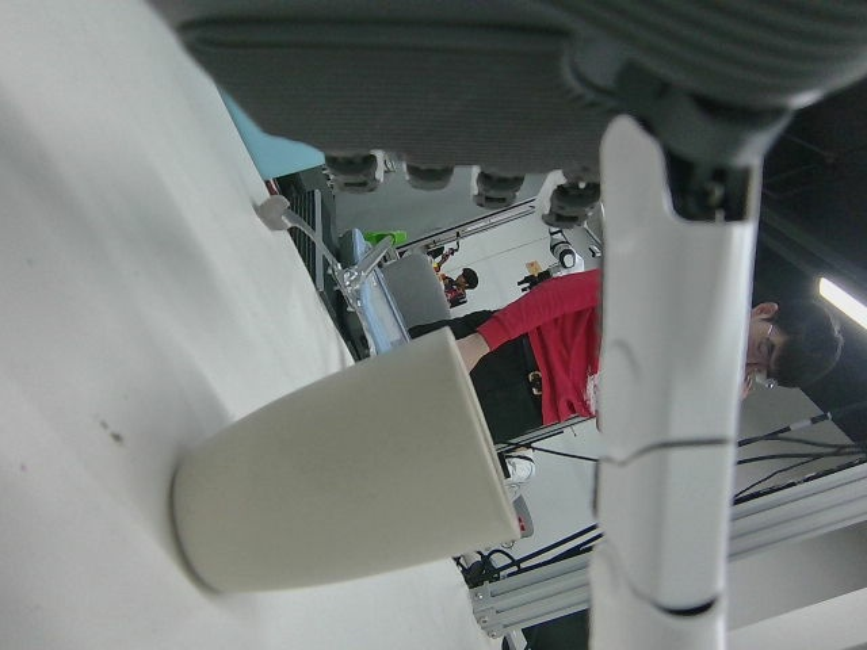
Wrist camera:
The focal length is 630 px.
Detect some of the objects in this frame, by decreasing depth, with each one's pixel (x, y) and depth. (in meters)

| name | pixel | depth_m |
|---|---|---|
| light blue box | [274, 156] | 0.467 |
| white cup | [381, 463] | 0.188 |

